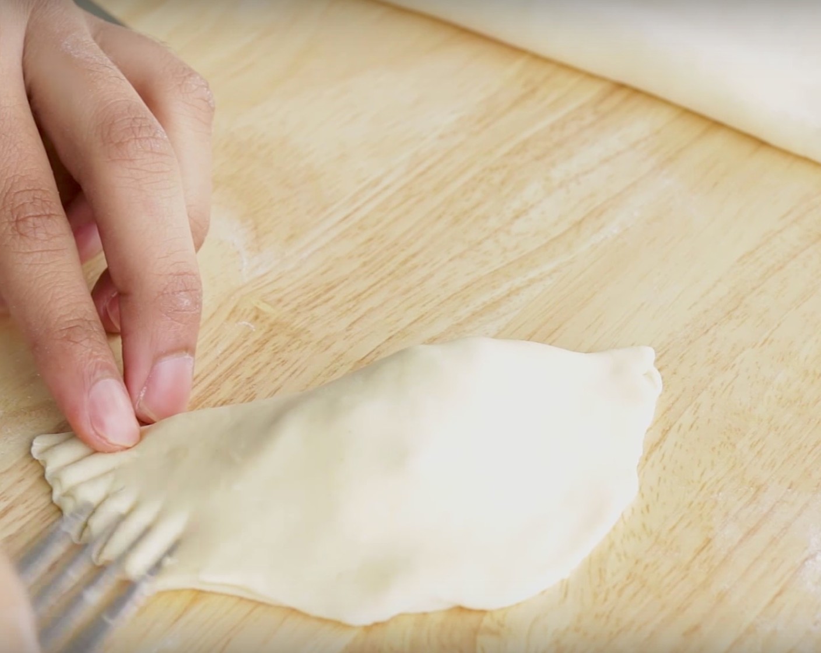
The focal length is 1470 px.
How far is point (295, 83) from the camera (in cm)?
41.3
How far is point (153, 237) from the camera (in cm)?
31.1
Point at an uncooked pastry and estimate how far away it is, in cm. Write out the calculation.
Location: (382, 480)
Edge pixels: (66, 510), (638, 446)
Span in pixels = √((638 - 66)² + (510 - 446)²) = 576 px
True span ≈ 11.5 cm
Distance from the camera = focal length × true span / span in pixels = 1470 × 11.5 / 576 = 29.3 cm
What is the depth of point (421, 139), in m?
0.394
